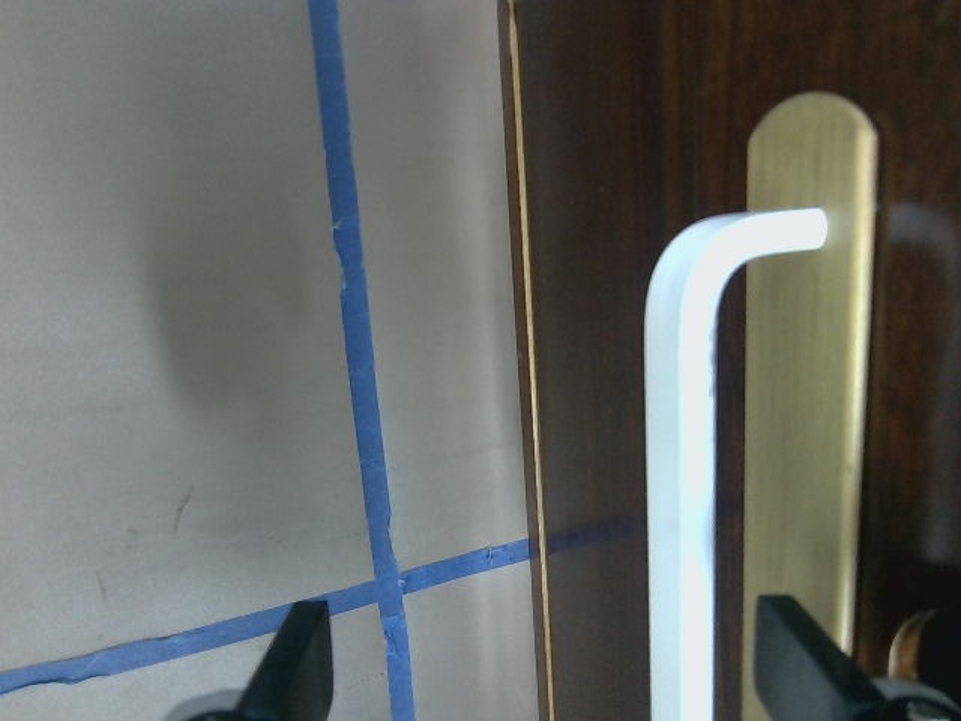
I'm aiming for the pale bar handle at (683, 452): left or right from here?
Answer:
right
